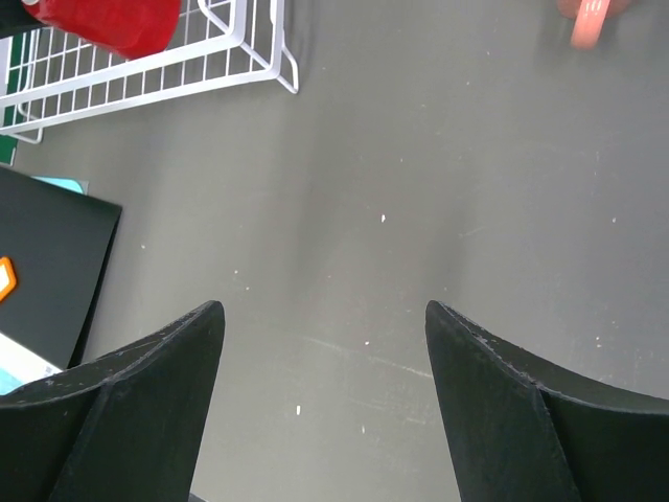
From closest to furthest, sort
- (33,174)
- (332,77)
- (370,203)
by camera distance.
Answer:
(370,203), (332,77), (33,174)

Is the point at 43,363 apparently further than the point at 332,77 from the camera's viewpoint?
Yes

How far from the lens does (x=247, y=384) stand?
387mm

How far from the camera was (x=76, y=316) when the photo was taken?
47.3 cm

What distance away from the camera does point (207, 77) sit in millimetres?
436

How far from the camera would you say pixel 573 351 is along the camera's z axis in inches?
11.27

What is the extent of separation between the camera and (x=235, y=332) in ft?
1.302

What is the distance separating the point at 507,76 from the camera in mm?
319

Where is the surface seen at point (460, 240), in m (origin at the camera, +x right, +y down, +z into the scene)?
(0.099, -0.012, 0.323)

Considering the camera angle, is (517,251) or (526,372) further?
(517,251)

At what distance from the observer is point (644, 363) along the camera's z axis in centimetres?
27.0

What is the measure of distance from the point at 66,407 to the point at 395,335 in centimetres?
29.3

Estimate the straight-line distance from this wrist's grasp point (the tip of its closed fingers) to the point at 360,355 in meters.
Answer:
0.209

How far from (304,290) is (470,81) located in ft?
0.738

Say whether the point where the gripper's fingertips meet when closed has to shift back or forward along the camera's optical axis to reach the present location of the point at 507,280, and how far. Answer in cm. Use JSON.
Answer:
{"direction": "forward", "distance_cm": 15.8}

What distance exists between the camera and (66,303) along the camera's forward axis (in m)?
0.483

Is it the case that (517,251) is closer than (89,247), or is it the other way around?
(517,251)

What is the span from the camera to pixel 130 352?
9.5cm

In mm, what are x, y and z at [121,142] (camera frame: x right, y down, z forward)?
(-252, -133, 482)

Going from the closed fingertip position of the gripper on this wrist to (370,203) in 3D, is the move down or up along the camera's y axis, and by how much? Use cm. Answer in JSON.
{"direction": "up", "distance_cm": 6.4}

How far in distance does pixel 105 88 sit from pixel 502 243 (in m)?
0.492

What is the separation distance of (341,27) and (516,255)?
0.260 m

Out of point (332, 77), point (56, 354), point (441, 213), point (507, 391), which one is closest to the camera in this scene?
point (507, 391)

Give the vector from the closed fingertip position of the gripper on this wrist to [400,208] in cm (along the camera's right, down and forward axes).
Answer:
(5.9, -5.9, 19.5)

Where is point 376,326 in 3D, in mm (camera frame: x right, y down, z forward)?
(35, 60, 343)

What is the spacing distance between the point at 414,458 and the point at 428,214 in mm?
195
